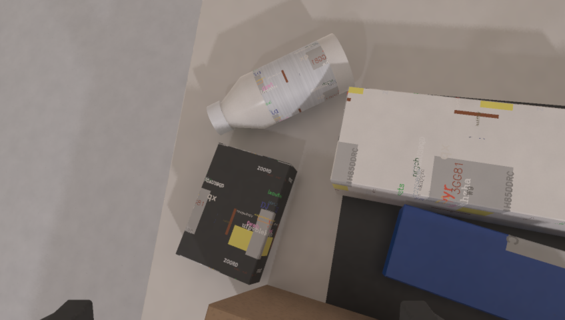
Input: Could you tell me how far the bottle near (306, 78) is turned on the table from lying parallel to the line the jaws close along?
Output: 22 deg
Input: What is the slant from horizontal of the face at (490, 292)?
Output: 0 deg
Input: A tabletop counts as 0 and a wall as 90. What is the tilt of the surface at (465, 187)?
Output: 0 deg
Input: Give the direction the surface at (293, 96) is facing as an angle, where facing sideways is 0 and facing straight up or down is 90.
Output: 40 deg
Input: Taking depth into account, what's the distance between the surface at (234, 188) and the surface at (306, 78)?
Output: 11cm
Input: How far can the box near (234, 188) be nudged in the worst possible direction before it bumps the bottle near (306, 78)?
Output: 1cm
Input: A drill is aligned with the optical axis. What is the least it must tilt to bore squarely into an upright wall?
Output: 71 deg
